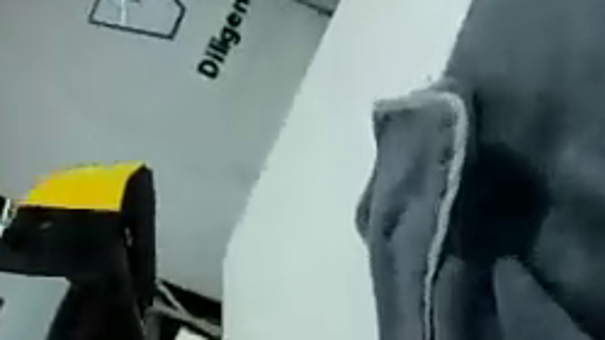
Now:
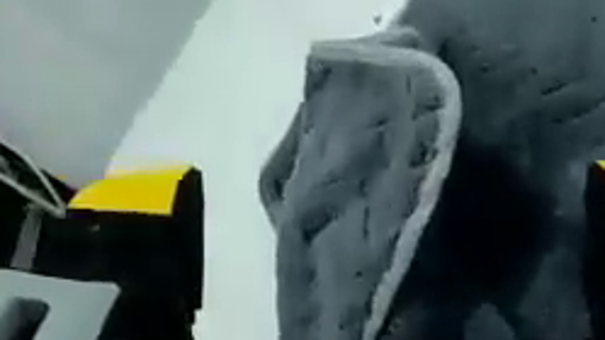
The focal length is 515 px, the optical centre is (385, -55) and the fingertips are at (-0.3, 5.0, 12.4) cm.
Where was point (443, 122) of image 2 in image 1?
[457, 131]
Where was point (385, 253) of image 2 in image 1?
[432, 227]
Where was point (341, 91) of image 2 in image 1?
[398, 131]
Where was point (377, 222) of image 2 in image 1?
[428, 210]
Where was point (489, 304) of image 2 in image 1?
[511, 256]
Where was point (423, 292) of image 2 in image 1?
[459, 248]
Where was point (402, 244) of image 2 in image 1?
[441, 216]
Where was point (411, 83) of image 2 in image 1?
[438, 114]
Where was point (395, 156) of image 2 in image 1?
[432, 160]
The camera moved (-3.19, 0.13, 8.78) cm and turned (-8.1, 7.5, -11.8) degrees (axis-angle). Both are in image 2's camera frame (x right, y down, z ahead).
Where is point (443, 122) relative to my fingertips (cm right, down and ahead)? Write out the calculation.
Same point in image 1: (457, 131)
Lens distortion: small
Corrected for the turn = (457, 131) rotated by (8.1, -7.5, 11.8) degrees = (358, 55)
Parallax in x = 358 − 443 = -85 px
Pixels from centre = 358 − 385 = -27 px
Depth = (focal length × move right − pixels from centre × move ahead) / parallax = (515 × (-3.19) − (-27) × 8.78) / (-85) = (-1642.85 − (-237.06)) / (-85) = -1405.79 / (-85) = 16.5 cm
Right of the camera ≈ 1.9 cm
Down from the camera ≈ 5.9 cm
From the fingertips = (right, down, depth) − fingertips = (1.9, 5.9, 16.5) − (-0.3, 5.0, 12.4) = (2.2, 0.9, 4.1) cm
Between the fingers? no
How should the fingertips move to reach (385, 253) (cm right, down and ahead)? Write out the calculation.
Same point in image 1: (432, 227)
Lens distortion: large, but it has little effect on this depth
Corrected for the turn = (432, 227) rotated by (8.1, -7.5, 11.8) degrees = (316, 136)
Parallax in y = 136 − 253 = -117 px
Pixels from centre = 136 − (-55) = 191 px
Depth = (focal length × move down − pixels from centre × move ahead) / parallax = (515 × 0.13 − 191 × 8.78) / (-117) = (66.95 − 1676.98) / (-117) = -1610.03 / (-117) = 13.8 cm
Right of the camera ≈ 0.0 cm
Down from the camera ≈ 9.5 cm
From the fingertips = (right, down, depth) − fingertips = (0.0, 9.5, 13.8) − (-0.3, 5.0, 12.4) = (0.3, 4.5, 1.4) cm
Between the fingers? no
